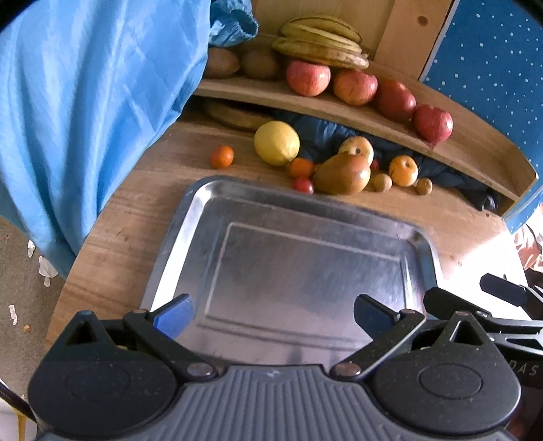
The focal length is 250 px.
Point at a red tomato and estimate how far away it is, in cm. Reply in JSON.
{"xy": [303, 186], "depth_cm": 28.2}
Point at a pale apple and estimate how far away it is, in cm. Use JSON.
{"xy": [357, 148], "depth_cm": 31.2}
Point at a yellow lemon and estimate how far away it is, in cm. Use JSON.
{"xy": [277, 143], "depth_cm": 28.3}
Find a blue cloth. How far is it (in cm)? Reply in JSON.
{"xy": [85, 102], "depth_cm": 16.3}
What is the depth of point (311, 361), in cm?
19.3
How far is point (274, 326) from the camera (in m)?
0.21
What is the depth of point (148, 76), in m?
0.23
